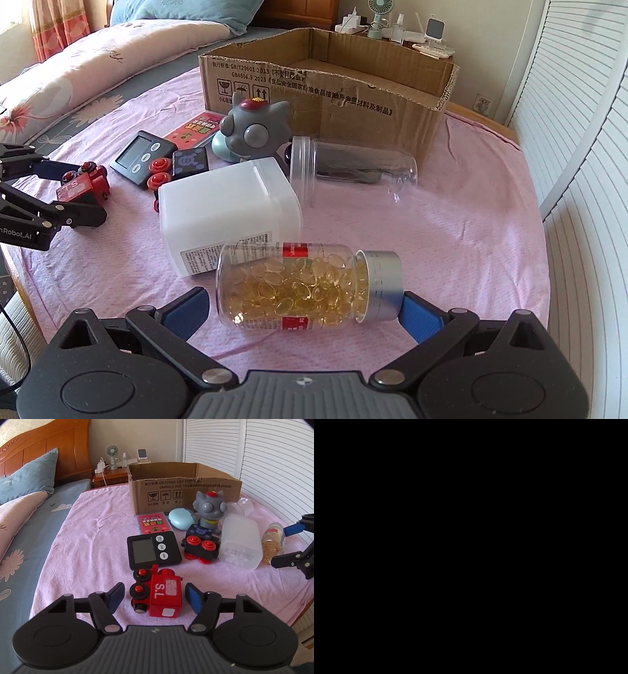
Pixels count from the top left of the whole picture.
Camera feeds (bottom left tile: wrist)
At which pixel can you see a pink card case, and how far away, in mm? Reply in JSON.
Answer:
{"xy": [154, 523], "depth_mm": 251}

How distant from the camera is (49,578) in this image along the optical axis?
17.4cm

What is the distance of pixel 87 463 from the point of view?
87.6cm

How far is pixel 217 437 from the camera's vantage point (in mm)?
665

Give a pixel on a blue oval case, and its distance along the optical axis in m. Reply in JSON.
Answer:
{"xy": [182, 517], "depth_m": 0.246}

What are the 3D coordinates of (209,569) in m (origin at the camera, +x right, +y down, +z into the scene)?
(0.071, 0.025, 0.184)

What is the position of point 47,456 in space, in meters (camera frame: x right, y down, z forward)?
(-0.798, -0.695, 0.678)

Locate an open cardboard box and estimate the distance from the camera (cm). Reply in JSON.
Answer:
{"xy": [182, 484], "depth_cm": 25.1}

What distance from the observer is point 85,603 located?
0.289ft

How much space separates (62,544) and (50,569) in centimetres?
6.0

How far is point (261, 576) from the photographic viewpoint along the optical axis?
168 millimetres

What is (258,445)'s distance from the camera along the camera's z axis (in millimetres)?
401

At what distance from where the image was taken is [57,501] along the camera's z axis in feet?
2.075

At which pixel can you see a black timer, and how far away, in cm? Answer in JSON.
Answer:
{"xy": [153, 550], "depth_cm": 19.5}

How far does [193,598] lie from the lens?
11.9 centimetres

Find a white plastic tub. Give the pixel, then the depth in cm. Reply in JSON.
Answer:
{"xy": [241, 543], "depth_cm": 16.2}

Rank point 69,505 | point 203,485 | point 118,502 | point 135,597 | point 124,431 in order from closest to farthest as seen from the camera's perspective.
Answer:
point 135,597
point 203,485
point 118,502
point 69,505
point 124,431

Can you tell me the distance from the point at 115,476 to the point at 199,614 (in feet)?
3.226

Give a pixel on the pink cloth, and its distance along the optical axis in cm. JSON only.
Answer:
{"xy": [88, 536], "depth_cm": 24.4}

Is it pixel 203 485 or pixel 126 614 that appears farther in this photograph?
pixel 203 485

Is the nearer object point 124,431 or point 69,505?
point 69,505

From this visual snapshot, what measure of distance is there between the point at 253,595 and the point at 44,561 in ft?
1.496

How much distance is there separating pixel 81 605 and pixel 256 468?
0.777 m
